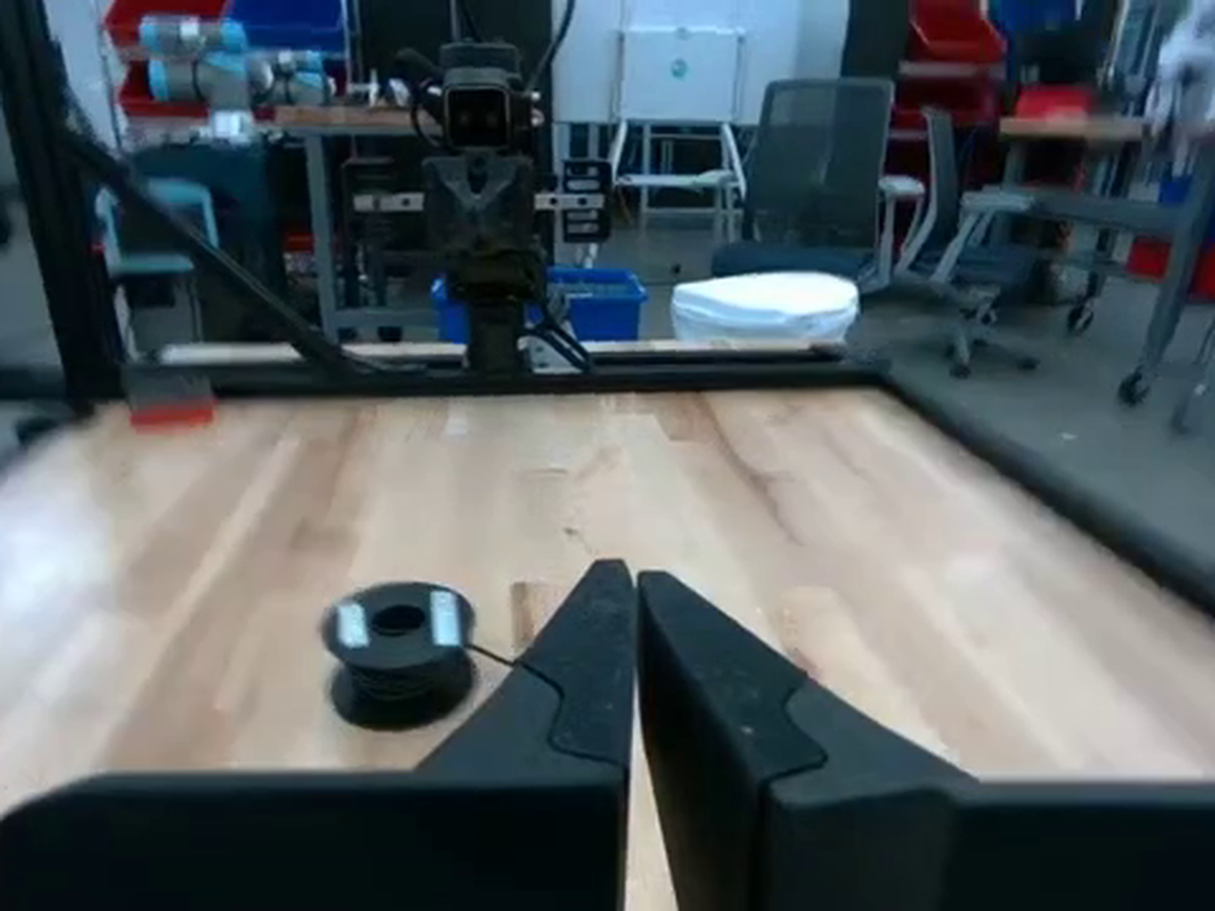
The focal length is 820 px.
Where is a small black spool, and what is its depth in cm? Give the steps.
Position in the image: (398, 628)
Edges: (395, 585), (401, 730)
Size in pixels = sqrt((401 - 395)^2 + (730 - 585)^2) = 145 px
Physical size ≈ 6.5 cm
Distance = focal length * physical size / size in pixels = 820 * 6.5 / 145 = 36.8 cm
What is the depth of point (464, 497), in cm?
55.5
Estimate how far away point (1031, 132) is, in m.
3.530
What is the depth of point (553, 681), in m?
0.071
